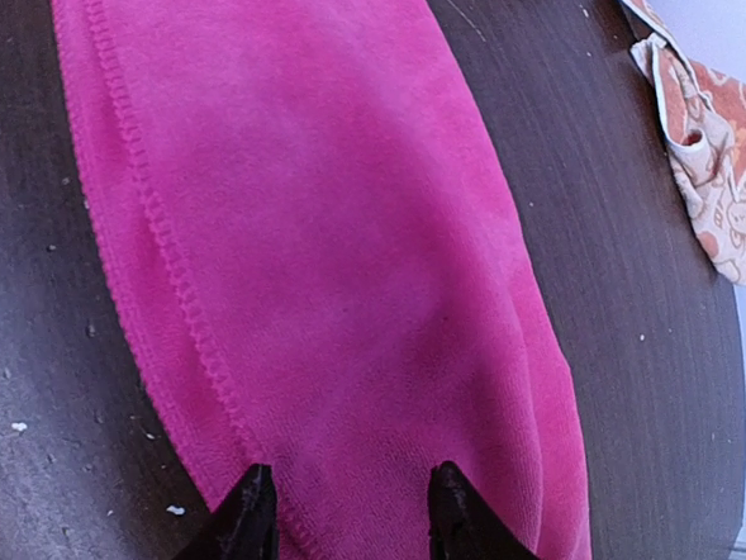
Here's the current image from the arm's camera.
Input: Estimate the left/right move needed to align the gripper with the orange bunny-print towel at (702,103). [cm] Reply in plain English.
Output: The lateral move that lines the hand up with the orange bunny-print towel at (702,103) is 31.4 cm to the right.
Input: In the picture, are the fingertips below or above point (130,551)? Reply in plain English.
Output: The fingertips appear above point (130,551) in the picture.
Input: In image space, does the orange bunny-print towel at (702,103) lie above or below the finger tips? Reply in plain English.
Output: The orange bunny-print towel at (702,103) appears above the finger tips in the 2D image.
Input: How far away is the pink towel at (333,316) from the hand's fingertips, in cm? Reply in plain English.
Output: The Euclidean distance from the gripper fingertips to the pink towel at (333,316) is 4.9 cm.
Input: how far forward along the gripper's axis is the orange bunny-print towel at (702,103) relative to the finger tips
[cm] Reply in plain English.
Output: Along the gripper's pointing direction, the orange bunny-print towel at (702,103) lies ahead of the fingertips by 24.4 cm.
